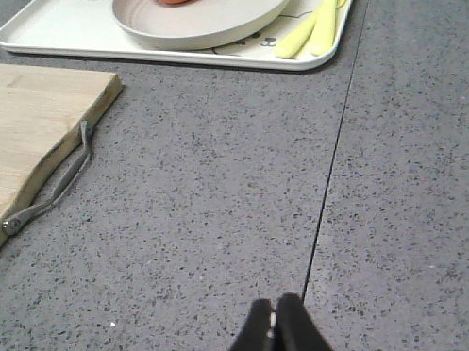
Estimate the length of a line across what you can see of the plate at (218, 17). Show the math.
Physical span ≈ 16.7 cm
Opposite edges: (115, 19), (273, 19)
Apparent span = 273 - 115 = 158 px
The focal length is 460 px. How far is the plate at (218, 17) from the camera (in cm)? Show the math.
Distance = focal length · physical span / apparent span = 460 · 16.7 / 158 = 48.6 cm
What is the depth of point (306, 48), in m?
0.447
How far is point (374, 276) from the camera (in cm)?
28.5
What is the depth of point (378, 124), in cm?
37.4
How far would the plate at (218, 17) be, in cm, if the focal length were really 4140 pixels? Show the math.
Distance = focal length · physical span / apparent span = 4140 · 16.7 / 158 = 437.6 cm
